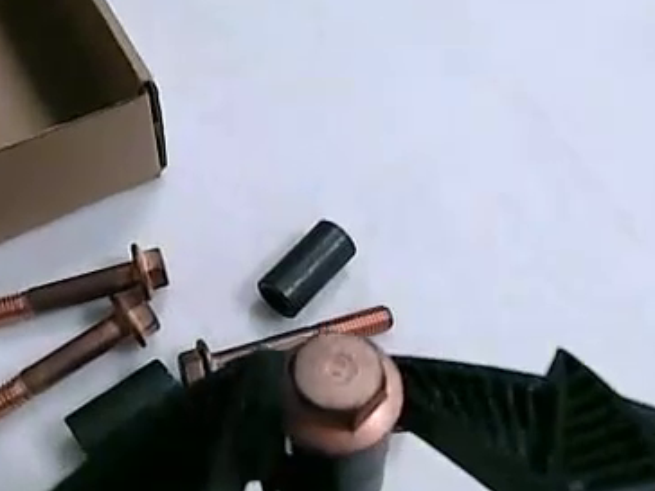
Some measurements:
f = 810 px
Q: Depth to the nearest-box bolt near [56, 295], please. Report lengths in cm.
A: Approximately 27 cm.
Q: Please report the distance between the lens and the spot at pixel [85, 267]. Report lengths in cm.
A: Somewhere near 29 cm.
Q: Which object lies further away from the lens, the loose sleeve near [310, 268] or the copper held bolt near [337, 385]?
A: Looks like the loose sleeve.
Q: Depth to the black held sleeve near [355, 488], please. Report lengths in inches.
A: About 5 in from the camera.
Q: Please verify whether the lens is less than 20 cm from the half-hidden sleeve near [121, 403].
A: No
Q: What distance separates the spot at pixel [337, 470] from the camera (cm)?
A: Estimated at 13 cm.
